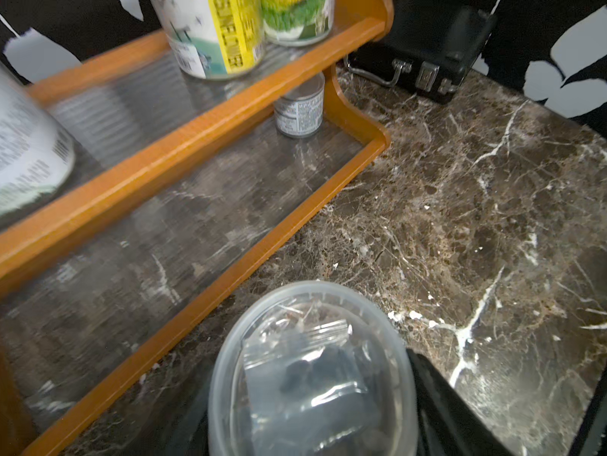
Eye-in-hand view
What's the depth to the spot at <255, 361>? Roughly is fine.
9cm
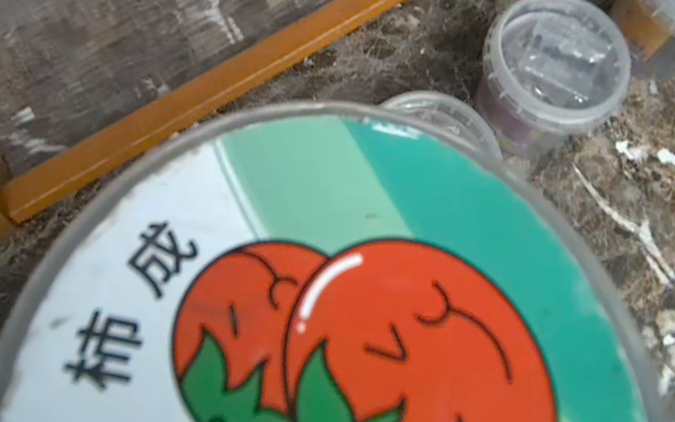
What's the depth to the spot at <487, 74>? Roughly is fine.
27cm
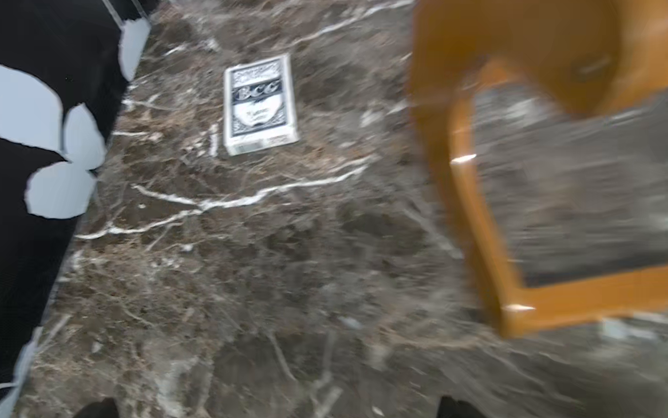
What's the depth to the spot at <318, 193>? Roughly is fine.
28cm
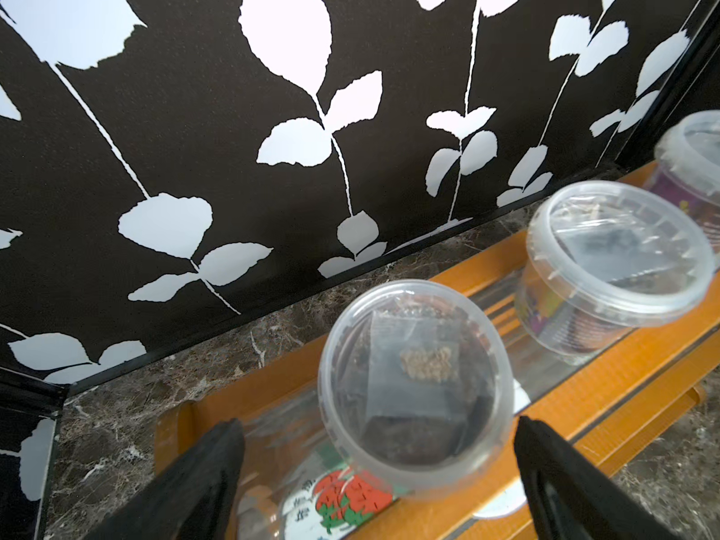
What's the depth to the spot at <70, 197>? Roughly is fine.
32cm
